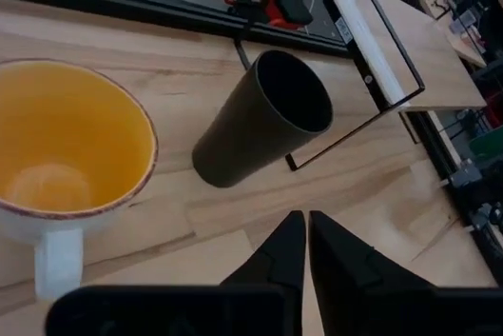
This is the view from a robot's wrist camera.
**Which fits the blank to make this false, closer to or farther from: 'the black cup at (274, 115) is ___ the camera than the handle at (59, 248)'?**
closer to

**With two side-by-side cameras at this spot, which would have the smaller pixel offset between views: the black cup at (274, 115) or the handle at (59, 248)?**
the black cup

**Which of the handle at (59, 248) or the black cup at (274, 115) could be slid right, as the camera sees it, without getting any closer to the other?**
the black cup

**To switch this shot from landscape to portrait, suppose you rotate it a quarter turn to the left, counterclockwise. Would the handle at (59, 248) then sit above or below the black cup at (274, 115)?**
below

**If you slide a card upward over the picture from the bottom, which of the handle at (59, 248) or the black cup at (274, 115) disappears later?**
the black cup

